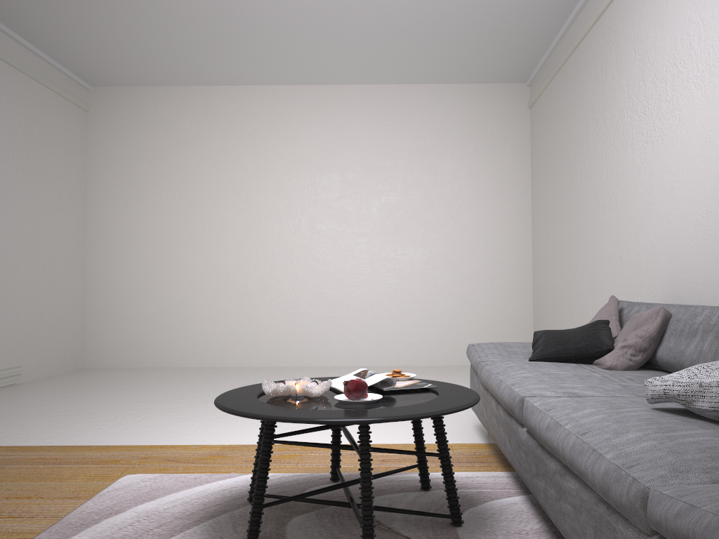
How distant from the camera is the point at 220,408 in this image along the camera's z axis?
79.2 inches

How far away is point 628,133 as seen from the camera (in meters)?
4.23

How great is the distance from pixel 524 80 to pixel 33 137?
16.9 ft

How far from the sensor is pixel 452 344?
7.01m

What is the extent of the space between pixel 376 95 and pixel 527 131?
5.85ft

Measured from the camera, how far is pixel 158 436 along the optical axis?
11.7 feet

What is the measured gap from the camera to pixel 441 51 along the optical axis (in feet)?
20.3

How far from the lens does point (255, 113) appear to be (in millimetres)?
7123

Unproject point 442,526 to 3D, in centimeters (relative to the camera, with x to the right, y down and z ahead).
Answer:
(20, 87, 211)

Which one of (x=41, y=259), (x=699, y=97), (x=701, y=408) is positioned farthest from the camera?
(x=41, y=259)

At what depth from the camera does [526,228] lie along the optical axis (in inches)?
278

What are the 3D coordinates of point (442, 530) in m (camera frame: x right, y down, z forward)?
(0.20, 0.87, 2.08)

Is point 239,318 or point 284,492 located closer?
point 284,492

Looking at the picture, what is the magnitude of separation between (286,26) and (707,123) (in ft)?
12.3

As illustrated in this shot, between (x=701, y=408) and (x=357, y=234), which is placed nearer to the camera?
(x=701, y=408)

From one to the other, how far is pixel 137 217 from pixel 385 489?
5.57 meters

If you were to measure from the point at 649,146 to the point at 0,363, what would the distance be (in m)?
5.54

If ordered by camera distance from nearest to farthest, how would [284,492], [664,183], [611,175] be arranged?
[284,492] → [664,183] → [611,175]

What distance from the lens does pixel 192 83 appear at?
23.2 feet

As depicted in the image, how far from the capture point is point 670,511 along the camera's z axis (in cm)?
106

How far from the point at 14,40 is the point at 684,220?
5859 mm

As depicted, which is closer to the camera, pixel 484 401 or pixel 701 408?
pixel 701 408

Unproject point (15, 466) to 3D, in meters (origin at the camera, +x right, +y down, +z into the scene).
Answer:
(-1.74, 0.92, 2.93)
